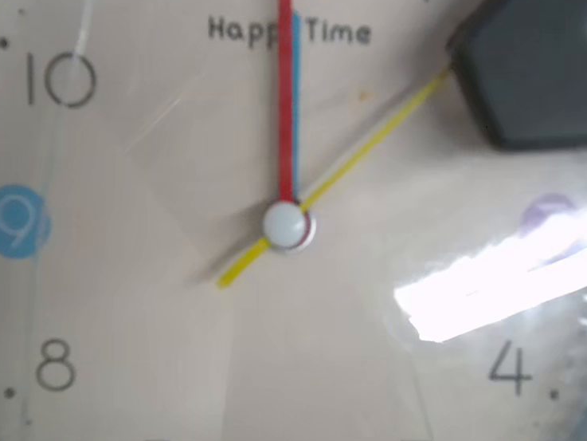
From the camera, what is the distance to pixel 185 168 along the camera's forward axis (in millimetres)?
83

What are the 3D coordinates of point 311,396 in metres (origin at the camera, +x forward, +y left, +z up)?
(0.079, -0.003, -0.025)

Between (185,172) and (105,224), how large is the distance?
14mm

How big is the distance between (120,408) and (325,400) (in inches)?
1.18

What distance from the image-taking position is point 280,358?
80mm

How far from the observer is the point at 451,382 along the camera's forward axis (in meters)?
0.077

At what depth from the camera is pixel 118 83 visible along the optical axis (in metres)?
0.084

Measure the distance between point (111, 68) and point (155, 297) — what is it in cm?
3.3

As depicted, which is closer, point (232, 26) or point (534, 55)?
point (534, 55)

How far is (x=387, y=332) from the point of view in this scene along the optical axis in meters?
0.079

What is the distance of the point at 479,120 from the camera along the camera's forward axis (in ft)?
0.217

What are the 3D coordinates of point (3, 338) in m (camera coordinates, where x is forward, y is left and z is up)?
(0.079, 0.041, -0.016)

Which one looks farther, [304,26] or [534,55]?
[304,26]

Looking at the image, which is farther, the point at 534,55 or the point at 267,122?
the point at 267,122

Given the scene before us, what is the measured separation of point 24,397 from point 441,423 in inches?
2.39

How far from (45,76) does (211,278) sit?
3.8 centimetres

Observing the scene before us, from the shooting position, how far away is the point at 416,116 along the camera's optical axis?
7.9cm

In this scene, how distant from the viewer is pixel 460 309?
0.078 meters

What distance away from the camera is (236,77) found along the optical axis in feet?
0.272

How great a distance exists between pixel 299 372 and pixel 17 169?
0.051 metres

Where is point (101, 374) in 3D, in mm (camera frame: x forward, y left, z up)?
(80, 28, -21)
